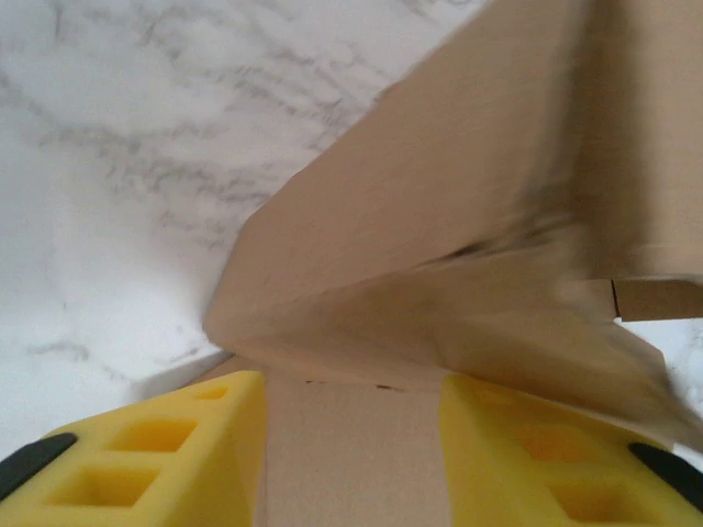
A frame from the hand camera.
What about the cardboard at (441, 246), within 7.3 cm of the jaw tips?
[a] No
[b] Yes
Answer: b
